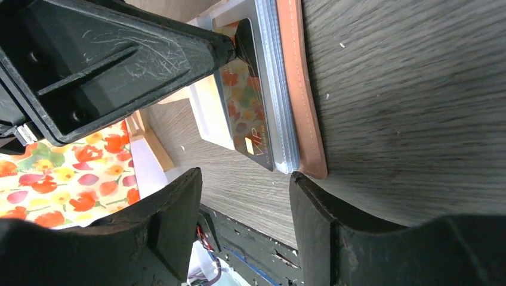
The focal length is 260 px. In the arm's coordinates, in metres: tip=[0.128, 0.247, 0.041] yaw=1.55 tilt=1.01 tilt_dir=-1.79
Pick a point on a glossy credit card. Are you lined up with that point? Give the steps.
Glossy credit card: at (239, 78)
Spot straight below the gripper: (266, 166)
Offset right in the image ≈ -0.032 m
Offset up in the image ≈ 0.043 m
Image right, in the arm's axes = (cos(yaw), sin(yaw)) = (cos(1.55), sin(1.55)) = (0.021, 1.000)
Image up, in the arm's axes = (-sin(yaw), cos(yaw)) = (-1.000, 0.021)
Move = offset right × image right + offset up × image up = -0.032 × (0.021, 1.000) + 0.043 × (-1.000, 0.021) = (-0.044, -0.031) m
Target = tip + move = (0.128, 0.247) + (-0.044, -0.031) = (0.084, 0.216) m
Distance to move = √((-0.044)² + (-0.031)²) = 0.054 m
Lined up (within 0.02 m)? 0.054 ≥ 0.02, so no
